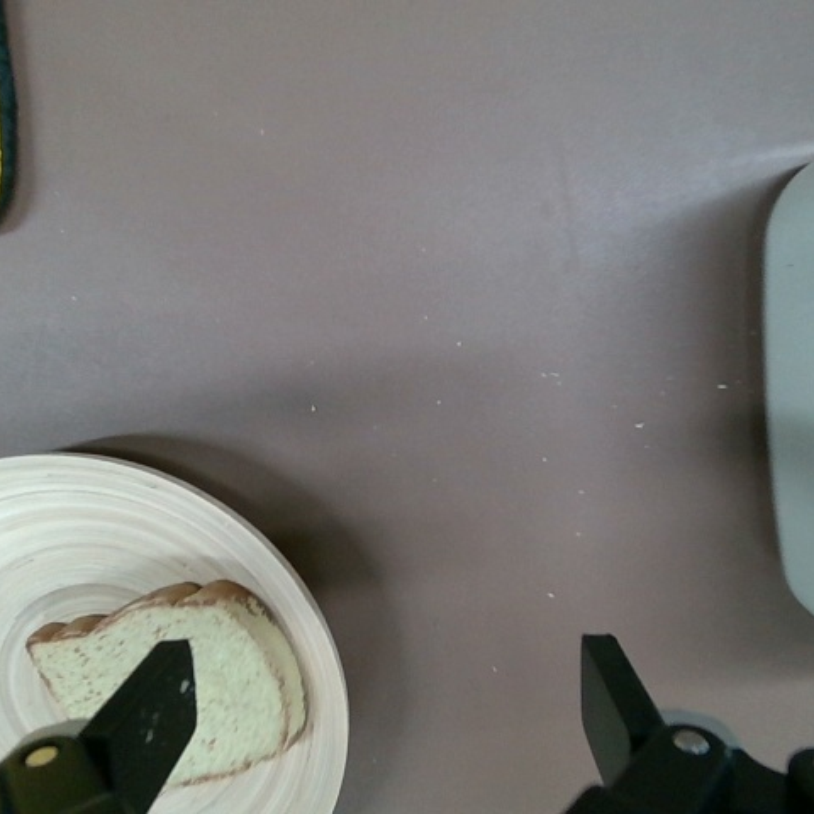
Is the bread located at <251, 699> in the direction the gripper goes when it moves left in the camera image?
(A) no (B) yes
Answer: (B) yes
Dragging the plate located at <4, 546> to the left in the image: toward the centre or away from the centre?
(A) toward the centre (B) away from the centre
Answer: (B) away from the centre
